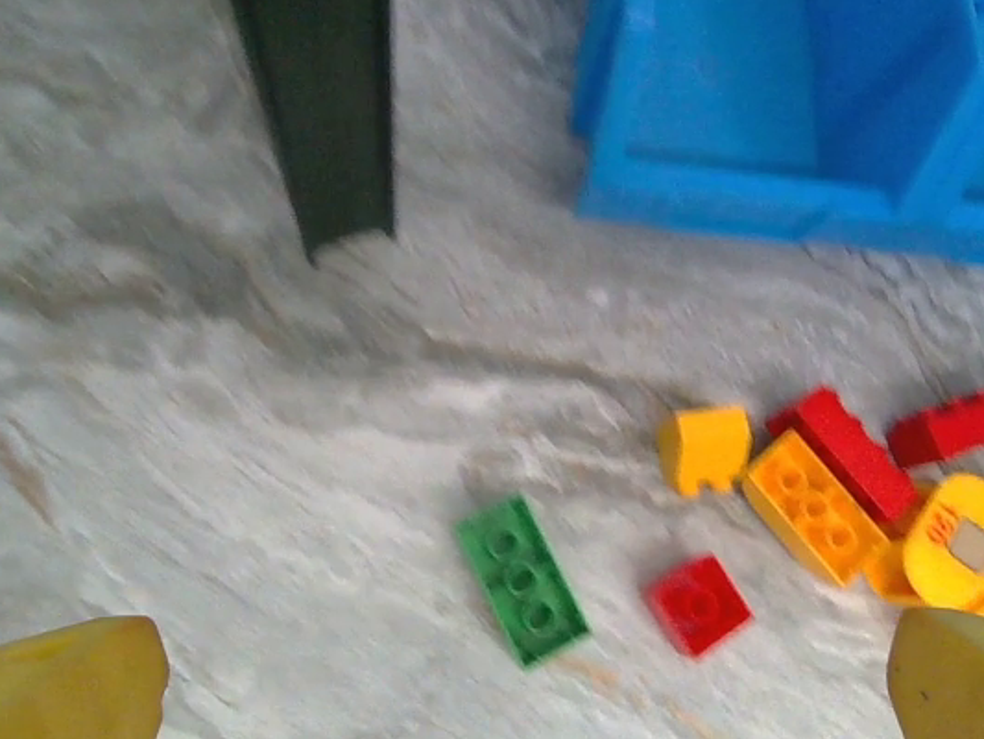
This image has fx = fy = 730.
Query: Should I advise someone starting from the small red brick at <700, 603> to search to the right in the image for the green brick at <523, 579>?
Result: no
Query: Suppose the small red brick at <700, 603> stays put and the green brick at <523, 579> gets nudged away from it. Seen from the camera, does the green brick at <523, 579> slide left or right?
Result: left
